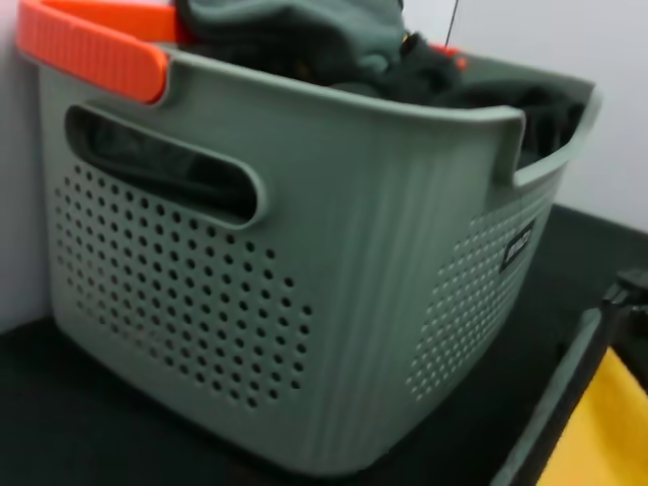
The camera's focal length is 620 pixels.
Let me know the depth of the storage box seen at (304,304). Give it in inches. Don't guess: give "missing" if it isn't shown.
Answer:
Approximately 10.6 in
Give a pixel on an orange handle, and its distance along the optical axis in inches. Don't guess: give "missing" if it isn't shown.
Answer:
(95,45), 10.9 in
